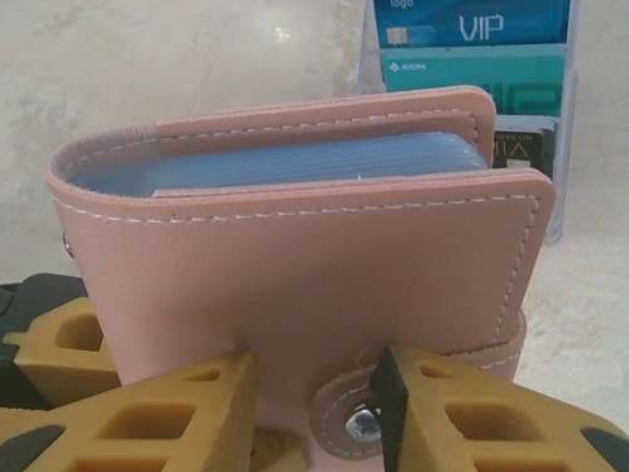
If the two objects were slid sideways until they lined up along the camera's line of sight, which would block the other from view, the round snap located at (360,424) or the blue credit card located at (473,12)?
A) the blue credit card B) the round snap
B
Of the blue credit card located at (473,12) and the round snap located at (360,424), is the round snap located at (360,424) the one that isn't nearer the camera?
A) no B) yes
A
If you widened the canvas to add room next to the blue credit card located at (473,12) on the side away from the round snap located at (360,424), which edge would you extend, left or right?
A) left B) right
B
